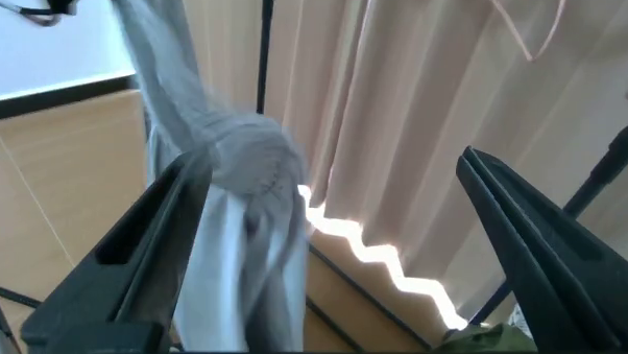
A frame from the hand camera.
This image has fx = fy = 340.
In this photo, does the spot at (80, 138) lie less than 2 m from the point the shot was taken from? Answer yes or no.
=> yes
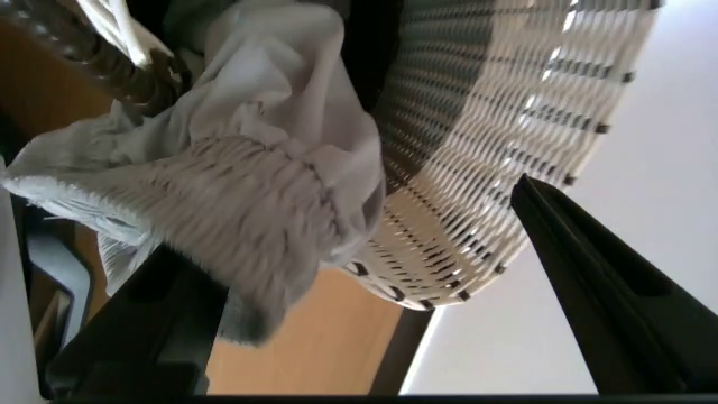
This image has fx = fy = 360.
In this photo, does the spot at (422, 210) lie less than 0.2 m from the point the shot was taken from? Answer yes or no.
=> no
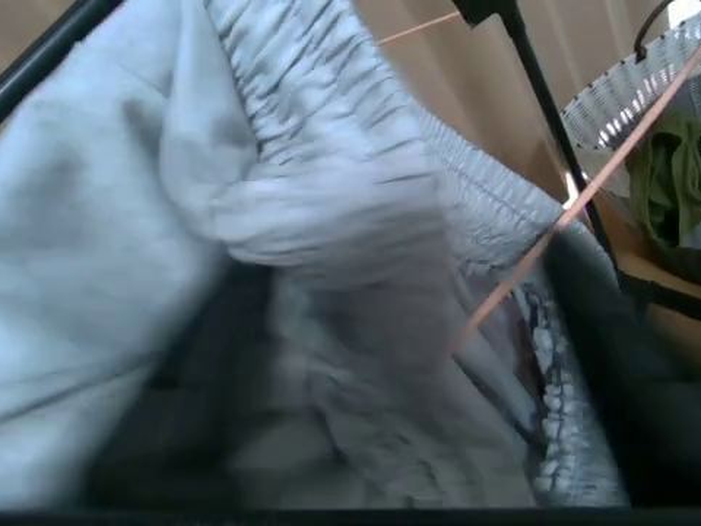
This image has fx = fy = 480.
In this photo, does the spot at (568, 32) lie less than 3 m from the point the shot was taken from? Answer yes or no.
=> yes
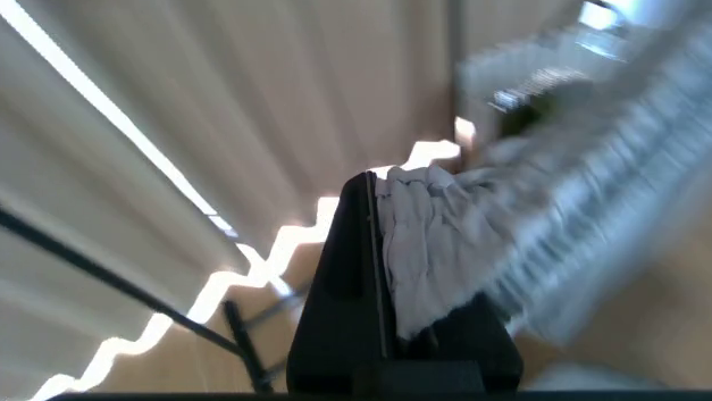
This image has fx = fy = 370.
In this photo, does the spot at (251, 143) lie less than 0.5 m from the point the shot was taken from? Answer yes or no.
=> no
